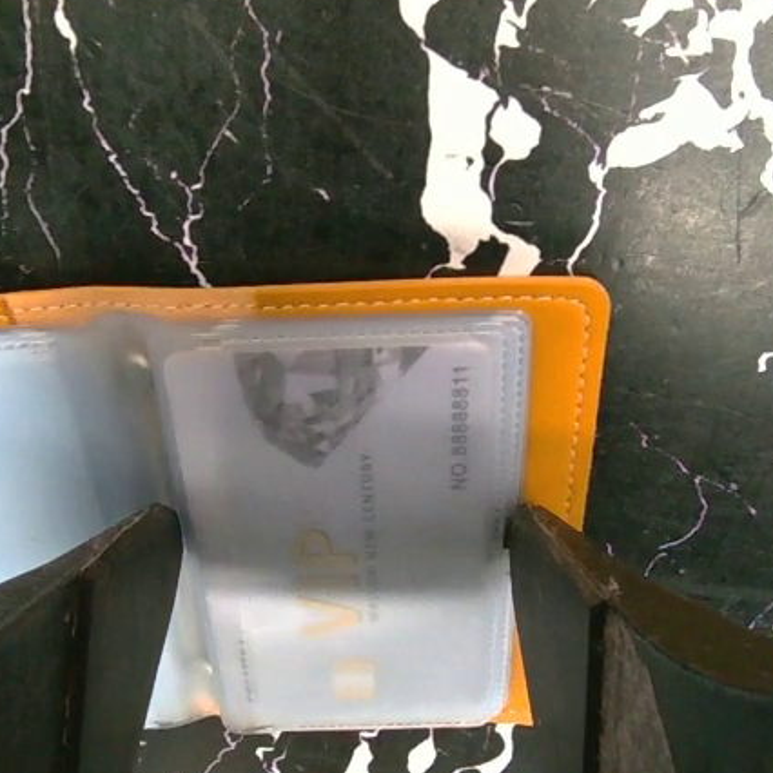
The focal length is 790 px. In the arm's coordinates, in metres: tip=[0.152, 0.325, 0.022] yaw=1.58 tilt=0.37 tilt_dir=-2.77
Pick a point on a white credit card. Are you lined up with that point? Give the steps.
White credit card: pixel (343, 421)
Going straight down, the gripper lands at: (339, 523)
Gap right in the image: about 0.002 m
Gap up in the image: about 0.023 m
Image right, in the arm's axes = (cos(yaw), sin(yaw)) = (cos(1.58), sin(1.58)) = (-0.009, 1.000)
Image up, in the arm's axes = (-sin(yaw), cos(yaw)) = (-1.000, -0.009)
Move = gap right * image right + gap up * image up = 0.002 * (-0.009, 1.000) + 0.023 * (-1.000, -0.009) = (-0.023, 0.002) m
Target = tip + move = (0.152, 0.325) + (-0.023, 0.002) = (0.129, 0.327) m
Distance to move = sqrt((-0.023)^2 + 0.002^2) = 0.023 m
Lined up (within 0.02 m)? 0.023 >= 0.02, so no
